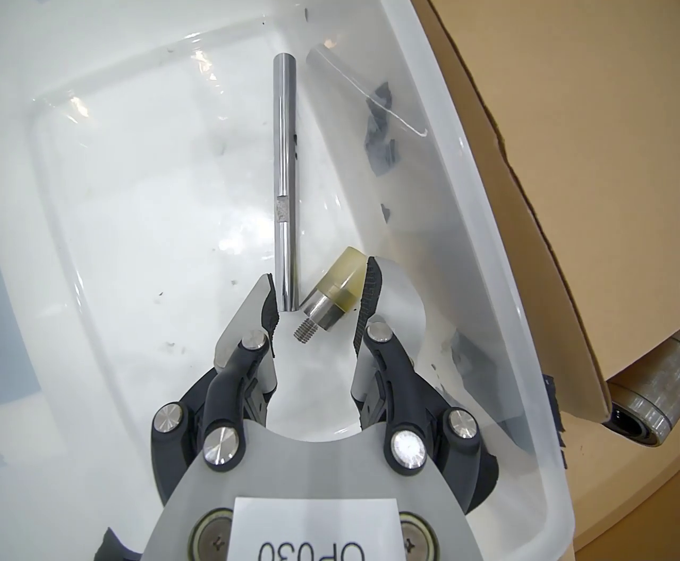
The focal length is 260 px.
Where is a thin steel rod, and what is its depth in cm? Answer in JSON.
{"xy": [285, 175], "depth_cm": 14.6}
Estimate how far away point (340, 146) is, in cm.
14.7
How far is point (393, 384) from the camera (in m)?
0.069
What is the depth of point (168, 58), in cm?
15.3
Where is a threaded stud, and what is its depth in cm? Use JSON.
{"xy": [341, 292], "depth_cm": 14.0}
